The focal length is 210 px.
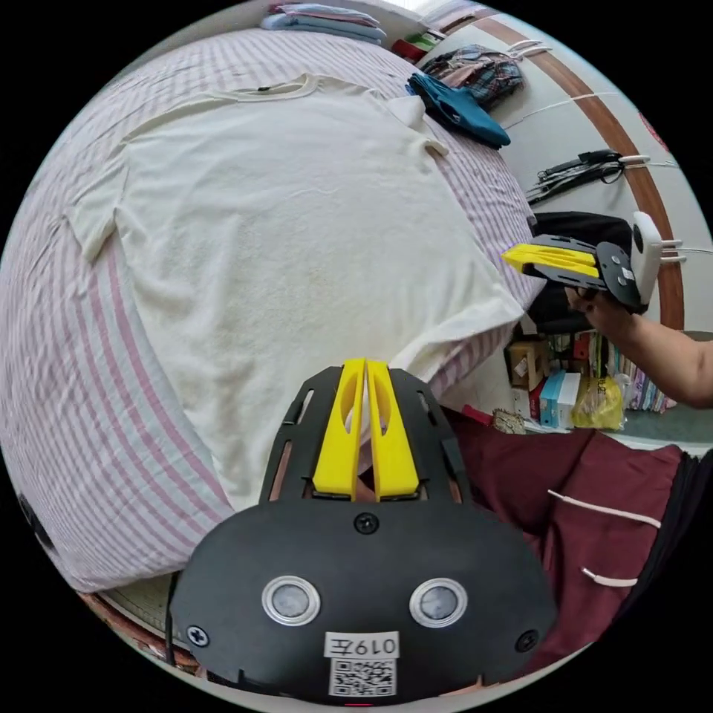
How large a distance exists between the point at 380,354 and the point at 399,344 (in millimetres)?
31

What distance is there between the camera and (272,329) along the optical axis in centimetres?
20.6

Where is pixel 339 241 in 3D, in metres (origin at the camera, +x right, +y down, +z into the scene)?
(-0.025, -0.148, 0.234)

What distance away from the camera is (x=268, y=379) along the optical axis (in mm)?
204

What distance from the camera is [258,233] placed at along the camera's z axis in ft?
0.632

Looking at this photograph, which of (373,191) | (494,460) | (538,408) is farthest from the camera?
(538,408)

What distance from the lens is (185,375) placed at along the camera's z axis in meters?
0.166

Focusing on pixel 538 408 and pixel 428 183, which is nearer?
pixel 428 183

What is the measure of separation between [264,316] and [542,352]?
78.72 inches

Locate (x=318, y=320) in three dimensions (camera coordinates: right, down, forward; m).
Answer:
(-0.045, -0.044, 0.226)

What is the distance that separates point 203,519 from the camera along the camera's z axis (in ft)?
0.568

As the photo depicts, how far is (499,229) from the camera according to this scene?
396mm

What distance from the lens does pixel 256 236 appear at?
192 millimetres

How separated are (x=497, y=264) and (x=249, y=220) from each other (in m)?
0.478

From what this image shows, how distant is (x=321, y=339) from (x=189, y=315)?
5.75 inches

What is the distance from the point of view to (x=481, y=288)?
340 millimetres

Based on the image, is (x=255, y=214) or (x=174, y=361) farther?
(x=255, y=214)

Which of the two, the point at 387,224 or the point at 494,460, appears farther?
the point at 494,460

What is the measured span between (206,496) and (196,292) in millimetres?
235

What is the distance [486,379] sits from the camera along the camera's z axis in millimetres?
1421

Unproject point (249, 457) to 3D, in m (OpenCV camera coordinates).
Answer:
(-0.119, 0.106, 0.194)

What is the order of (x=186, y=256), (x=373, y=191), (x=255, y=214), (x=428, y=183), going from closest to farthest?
(x=186, y=256) → (x=255, y=214) → (x=373, y=191) → (x=428, y=183)

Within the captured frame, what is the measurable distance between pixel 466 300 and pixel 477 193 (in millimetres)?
329
